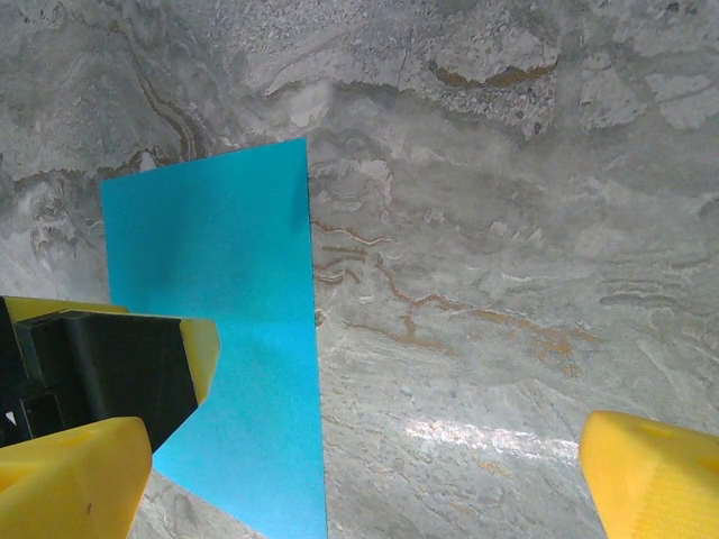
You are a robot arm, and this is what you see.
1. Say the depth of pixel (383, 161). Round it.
6 in.
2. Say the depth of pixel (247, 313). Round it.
9 in.
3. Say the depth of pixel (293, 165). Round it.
7 in.
